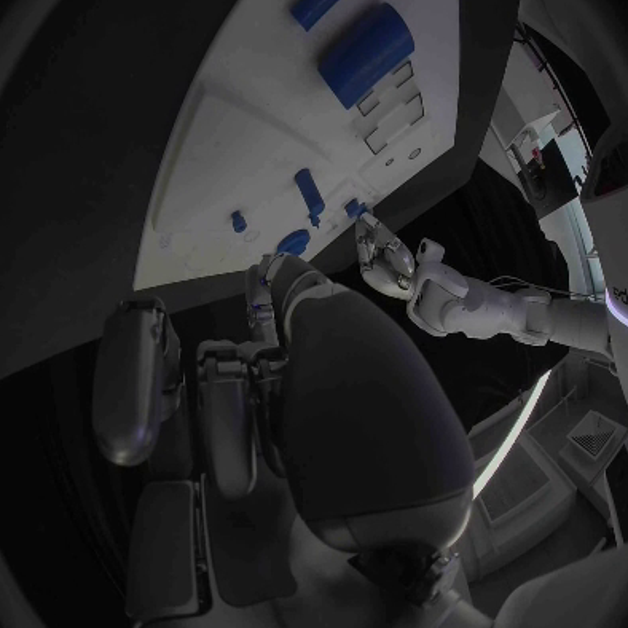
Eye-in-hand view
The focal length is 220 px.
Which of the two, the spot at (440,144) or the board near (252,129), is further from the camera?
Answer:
The spot at (440,144), I'd say.
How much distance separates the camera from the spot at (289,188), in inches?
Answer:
Looks like 8 inches.
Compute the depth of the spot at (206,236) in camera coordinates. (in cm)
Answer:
Looks like 21 centimetres.
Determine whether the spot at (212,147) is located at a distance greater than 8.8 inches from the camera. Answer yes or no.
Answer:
No
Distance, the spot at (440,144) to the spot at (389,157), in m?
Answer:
~0.12 metres
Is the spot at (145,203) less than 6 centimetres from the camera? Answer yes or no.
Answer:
No
